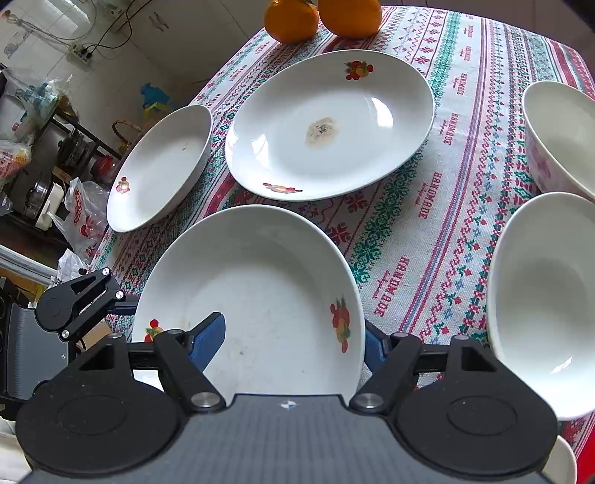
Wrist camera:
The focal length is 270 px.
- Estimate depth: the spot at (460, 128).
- Looks like 176 millimeters.
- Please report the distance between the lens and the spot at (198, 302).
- Approximately 194 millimeters.
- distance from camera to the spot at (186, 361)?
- It's about 72 millimeters away.
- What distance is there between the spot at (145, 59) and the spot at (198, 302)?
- My estimate is 1914 millimeters.
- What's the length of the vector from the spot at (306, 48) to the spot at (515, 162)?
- It comes to 304 millimeters.
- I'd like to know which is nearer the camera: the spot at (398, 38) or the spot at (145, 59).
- That would be the spot at (398, 38).
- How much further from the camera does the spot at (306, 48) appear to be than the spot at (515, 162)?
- Depth difference is 157 millimeters.
